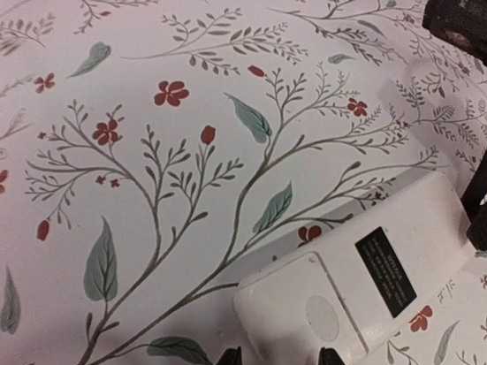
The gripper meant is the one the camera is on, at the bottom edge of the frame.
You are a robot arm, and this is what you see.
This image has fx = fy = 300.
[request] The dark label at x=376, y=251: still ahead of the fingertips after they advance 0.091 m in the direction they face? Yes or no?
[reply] No.
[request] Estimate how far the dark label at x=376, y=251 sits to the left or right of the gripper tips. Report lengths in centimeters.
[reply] Approximately 4.0 cm to the right.
